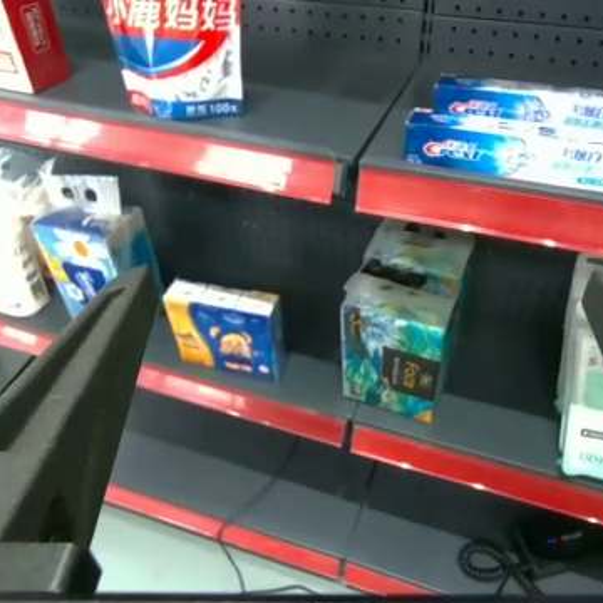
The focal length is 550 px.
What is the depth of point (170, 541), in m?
1.056
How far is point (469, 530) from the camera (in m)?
1.011
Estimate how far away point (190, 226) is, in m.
0.984
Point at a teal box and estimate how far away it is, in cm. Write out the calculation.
Pixel: (92, 245)
Edge pixels: (51, 267), (148, 237)
Apparent size = √((148 - 51)² + (267 - 237)²) = 102 px
Physical size ≈ 14.7 cm
Distance from the camera = focal length × physical size / apparent size = 550 × 14.7 / 102 = 79.3 cm
